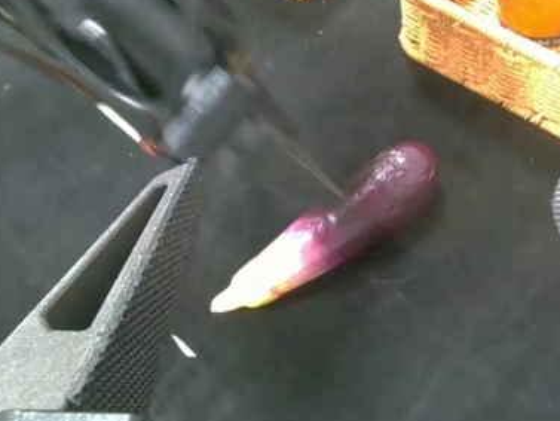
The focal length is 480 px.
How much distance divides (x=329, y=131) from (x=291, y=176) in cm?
11.1

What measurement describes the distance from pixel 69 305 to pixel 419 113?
0.976 feet

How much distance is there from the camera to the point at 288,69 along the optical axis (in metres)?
0.390

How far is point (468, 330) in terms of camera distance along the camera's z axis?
27.7cm

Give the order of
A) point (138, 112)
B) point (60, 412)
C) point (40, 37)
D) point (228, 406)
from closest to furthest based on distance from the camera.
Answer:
point (60, 412)
point (40, 37)
point (138, 112)
point (228, 406)

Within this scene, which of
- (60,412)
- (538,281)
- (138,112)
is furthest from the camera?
(538,281)

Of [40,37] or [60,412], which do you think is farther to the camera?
[40,37]

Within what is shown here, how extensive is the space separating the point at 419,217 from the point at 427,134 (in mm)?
64

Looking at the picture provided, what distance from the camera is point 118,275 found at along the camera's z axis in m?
0.105

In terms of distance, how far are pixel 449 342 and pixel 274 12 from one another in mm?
306

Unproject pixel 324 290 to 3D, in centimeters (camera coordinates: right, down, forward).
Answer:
(3.0, 5.2, 31.1)

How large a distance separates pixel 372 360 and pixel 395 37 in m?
0.246

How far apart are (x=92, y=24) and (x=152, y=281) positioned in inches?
5.83

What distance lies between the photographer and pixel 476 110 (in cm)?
32.9

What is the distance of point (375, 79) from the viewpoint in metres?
0.363

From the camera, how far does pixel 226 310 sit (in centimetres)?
32.4

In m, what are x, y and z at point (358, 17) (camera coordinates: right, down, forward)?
(0.066, -0.159, 0.391)

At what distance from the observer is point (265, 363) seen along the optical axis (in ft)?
0.994

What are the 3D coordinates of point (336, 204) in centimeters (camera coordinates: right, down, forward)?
(3.5, -0.4, 29.1)

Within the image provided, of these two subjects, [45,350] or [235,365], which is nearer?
[45,350]

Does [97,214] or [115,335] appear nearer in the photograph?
[115,335]

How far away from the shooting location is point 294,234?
0.990 ft

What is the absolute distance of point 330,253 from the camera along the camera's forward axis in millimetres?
294
